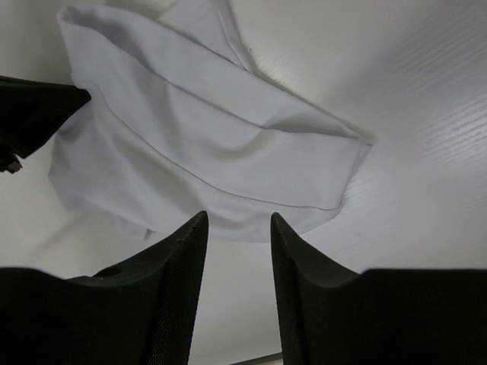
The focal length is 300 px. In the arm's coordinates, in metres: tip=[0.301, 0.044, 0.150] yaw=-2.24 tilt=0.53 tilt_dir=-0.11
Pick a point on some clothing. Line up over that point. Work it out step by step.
Clothing: pixel (181, 134)
Going straight down, the gripper lands at: (290, 140)
Gap right in the picture ~ -0.108 m
Gap up in the picture ~ -0.002 m
Picture right, in the arm's axes = (cos(yaw), sin(yaw)) = (cos(-2.24), sin(-2.24)) = (-0.620, -0.784)
Picture up, in the arm's axes = (-sin(yaw), cos(yaw)) = (0.784, -0.620)
Move = gap right * picture right + gap up * picture up = -0.108 * (-0.620, -0.784) + (-0.002) * (0.784, -0.620) = (0.065, 0.086) m
Target = tip + move = (0.301, 0.044) + (0.065, 0.086) = (0.366, 0.130) m
Length of the move = sqrt(0.065**2 + 0.086**2) = 0.108 m
Lined up to begin with (within 0.02 m)? 0.108 >= 0.02, so no
